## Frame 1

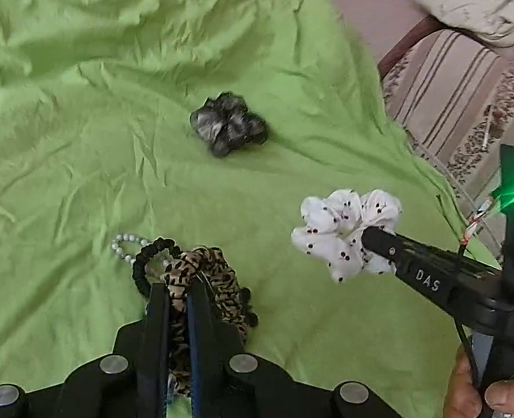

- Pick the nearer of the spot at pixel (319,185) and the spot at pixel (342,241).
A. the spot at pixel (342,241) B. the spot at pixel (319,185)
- A. the spot at pixel (342,241)
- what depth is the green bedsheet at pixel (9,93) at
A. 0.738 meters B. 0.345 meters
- B. 0.345 meters
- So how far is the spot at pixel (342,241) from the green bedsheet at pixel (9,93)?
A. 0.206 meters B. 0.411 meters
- B. 0.411 meters
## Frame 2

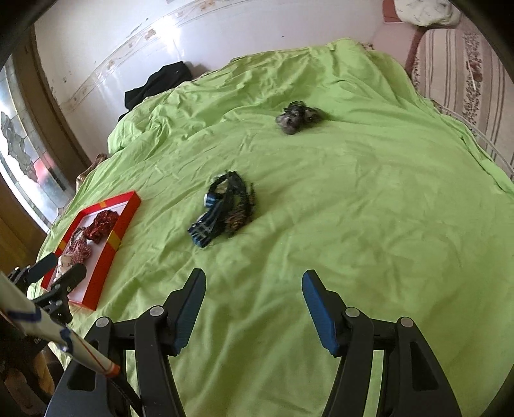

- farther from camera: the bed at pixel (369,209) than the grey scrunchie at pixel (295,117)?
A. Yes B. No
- B. No
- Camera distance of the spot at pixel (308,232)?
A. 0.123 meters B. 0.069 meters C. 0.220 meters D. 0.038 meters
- C. 0.220 meters
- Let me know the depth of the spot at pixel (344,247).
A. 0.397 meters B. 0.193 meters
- B. 0.193 meters
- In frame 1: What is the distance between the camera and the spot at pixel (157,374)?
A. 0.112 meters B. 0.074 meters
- B. 0.074 meters
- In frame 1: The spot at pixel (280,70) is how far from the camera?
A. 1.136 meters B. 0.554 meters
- B. 0.554 meters
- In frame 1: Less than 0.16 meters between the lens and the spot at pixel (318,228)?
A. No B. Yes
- A. No
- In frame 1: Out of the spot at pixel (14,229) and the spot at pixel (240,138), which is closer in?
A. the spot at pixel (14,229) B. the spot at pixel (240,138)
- A. the spot at pixel (14,229)
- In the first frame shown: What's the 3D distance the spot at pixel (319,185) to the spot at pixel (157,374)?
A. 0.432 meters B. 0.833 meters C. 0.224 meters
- A. 0.432 meters
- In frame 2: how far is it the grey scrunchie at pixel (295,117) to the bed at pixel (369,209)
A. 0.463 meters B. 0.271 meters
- B. 0.271 meters
